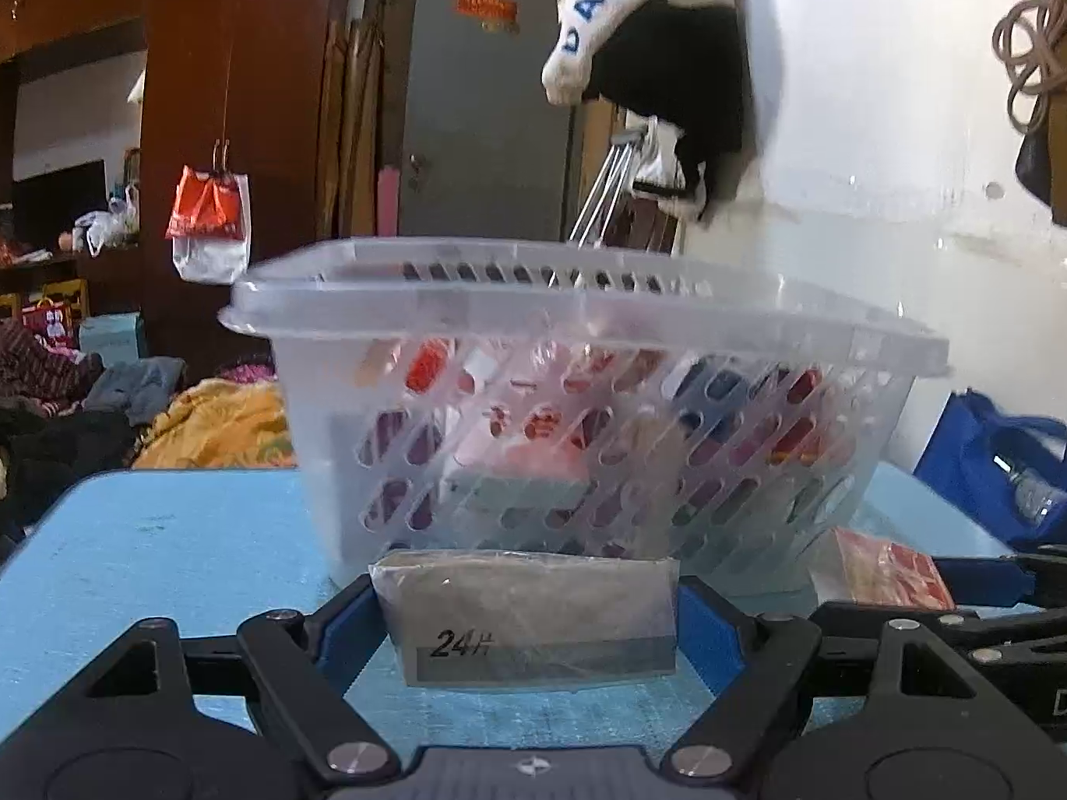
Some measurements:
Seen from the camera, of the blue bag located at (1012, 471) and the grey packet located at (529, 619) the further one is the blue bag.
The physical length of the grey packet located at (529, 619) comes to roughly 70 millimetres.
